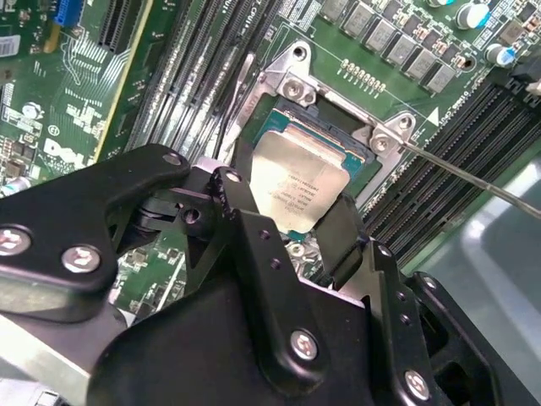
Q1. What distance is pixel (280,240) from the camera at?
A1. Approximately 8.7cm

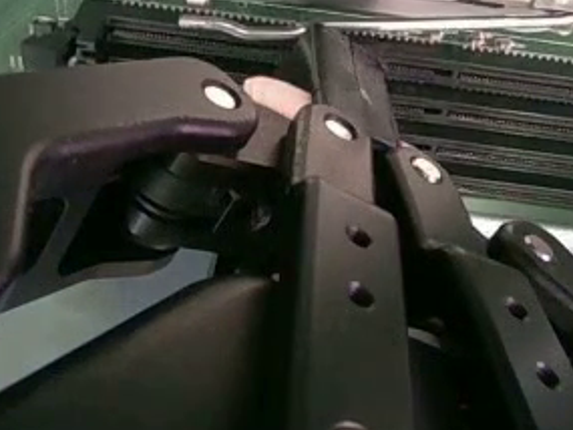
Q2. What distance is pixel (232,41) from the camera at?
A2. Approximately 15.7cm

